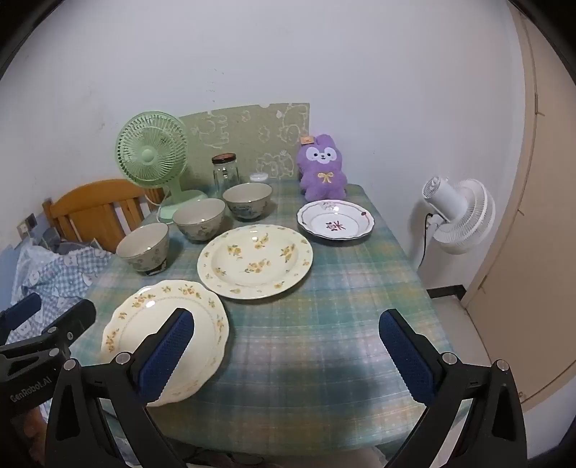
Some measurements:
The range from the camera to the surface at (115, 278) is 0.388 meters.
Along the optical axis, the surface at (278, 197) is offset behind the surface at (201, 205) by 0.148 meters.
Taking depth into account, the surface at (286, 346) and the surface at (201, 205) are 0.386 meters apart.
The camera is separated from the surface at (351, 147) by 0.661 meters.
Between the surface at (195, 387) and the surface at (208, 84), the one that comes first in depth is the surface at (195, 387).
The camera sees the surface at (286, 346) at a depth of 0.277 meters.
